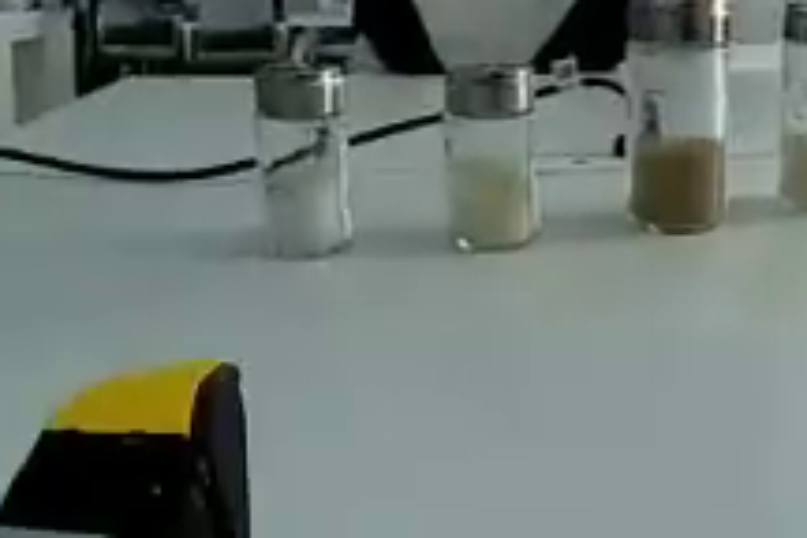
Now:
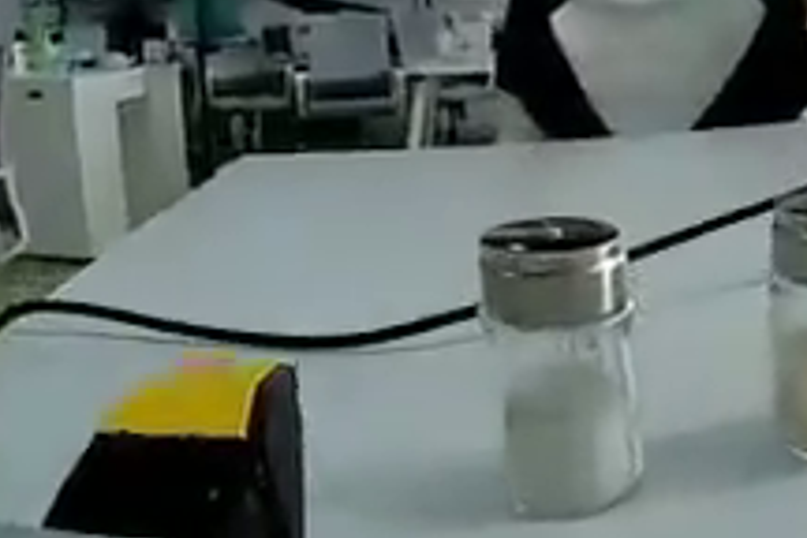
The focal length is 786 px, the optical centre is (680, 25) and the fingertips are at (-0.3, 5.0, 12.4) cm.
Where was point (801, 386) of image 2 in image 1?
[466, 197]
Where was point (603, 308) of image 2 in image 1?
[326, 109]
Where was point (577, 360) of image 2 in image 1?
[309, 144]
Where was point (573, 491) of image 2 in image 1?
[305, 238]
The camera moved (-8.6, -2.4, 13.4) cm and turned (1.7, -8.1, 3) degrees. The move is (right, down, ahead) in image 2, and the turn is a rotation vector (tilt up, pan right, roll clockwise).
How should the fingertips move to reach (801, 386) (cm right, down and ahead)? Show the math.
Match in image 1: (466, 197)
Lens distortion: too large to triangulate
Estimated depth ≈ 23.3 cm
Right of the camera ≈ 3.9 cm
Down from the camera ≈ 11.7 cm
From the fingertips = (right, down, depth) - fingertips = (3.9, 11.7, 23.3) - (-0.3, 5.0, 12.4) = (4.2, 6.7, 10.9) cm
Between the fingers? no
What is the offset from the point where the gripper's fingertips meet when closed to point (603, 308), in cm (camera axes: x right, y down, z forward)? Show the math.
Match in image 1: (326, 109)
Lens distortion: significant, but it mostly cancels in the depth
Without the rotation = (326, 109) rotated by (-1.7, 8.1, -3) degrees = (456, 143)
Disparity in y = 143 - 308 = -165 px
Pixels from centre = 143 - 25 = 118 px
Depth = (focal length · move down - pixels from centre · move ahead) / disparity = (786 · (-2.4) - 118 · 13.4) / (-165) = (-1886.4 - 1581.2) / (-165) = -3467.6 / (-165) = 21.0 cm
Right of the camera ≈ -2.2 cm
Down from the camera ≈ 7.9 cm
From the fingertips = (right, down, depth) - fingertips = (-2.2, 7.9, 21.0) - (-0.3, 5.0, 12.4) = (-1.9, 2.9, 8.6) cm
Between the fingers? no
